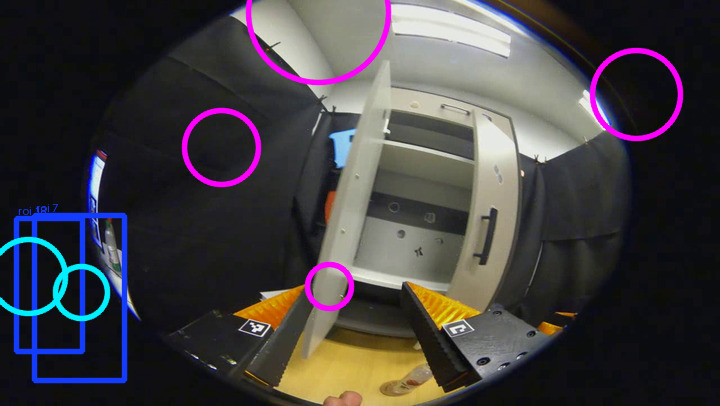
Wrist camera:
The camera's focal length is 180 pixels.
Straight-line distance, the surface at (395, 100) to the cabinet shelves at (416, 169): 31 centimetres.
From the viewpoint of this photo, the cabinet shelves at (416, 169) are 65 centimetres away.
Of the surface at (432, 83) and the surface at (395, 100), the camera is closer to the surface at (395, 100).
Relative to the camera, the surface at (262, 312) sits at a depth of 8 centimetres.
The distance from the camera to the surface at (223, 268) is 66 centimetres.
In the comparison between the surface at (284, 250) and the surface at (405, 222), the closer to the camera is the surface at (405, 222).
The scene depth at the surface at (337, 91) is 206 centimetres.
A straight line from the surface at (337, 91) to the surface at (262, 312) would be 276 centimetres long.
